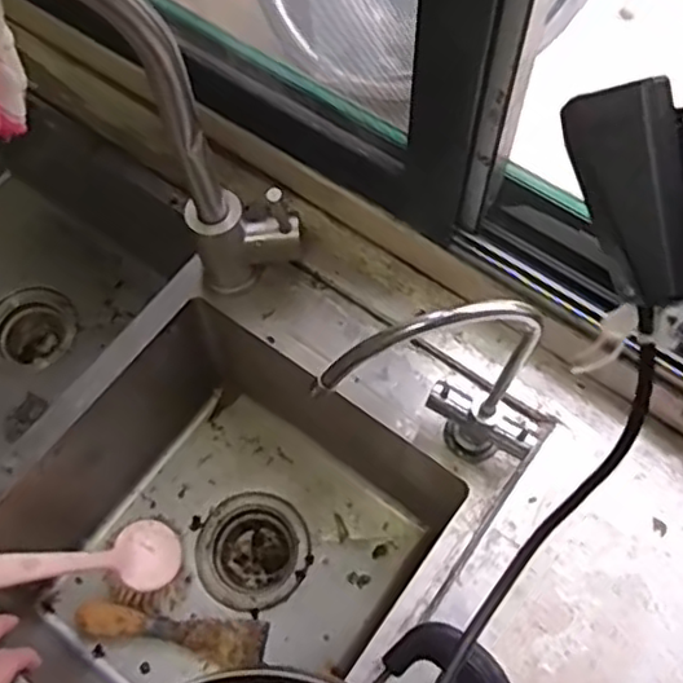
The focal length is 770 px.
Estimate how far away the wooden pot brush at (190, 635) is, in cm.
71.8
